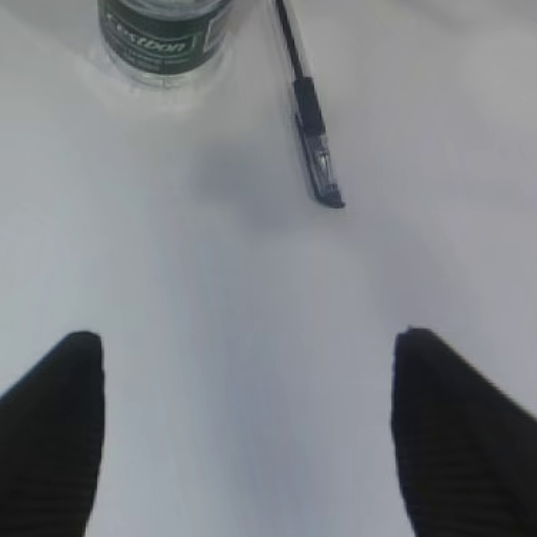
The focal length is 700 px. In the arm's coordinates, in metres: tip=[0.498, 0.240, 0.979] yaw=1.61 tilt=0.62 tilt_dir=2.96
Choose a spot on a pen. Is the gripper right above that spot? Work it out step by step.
Pen: pixel (309, 114)
Going straight down, the gripper lands at: (172, 371)
Error right in the image ≈ 0.063 m
Error up in the image ≈ 0.125 m
Image right, in the arm's axes = (cos(yaw), sin(yaw)) = (cos(1.61), sin(1.61)) = (-0.039, 0.999)
Image up, in the arm's axes = (-sin(yaw), cos(yaw)) = (-0.999, -0.039)
Move = error right · image right + error up · image up = 0.063 · (-0.039, 0.999) + 0.125 · (-0.999, -0.039) = (-0.127, 0.058) m
Target = tip + move = (0.498, 0.240) + (-0.127, 0.058) = (0.371, 0.298) m
Length of the move = √((-0.127)² + 0.058²) = 0.140 m
Lined up (within 0.02 m)? 0.140 ≥ 0.02, so no
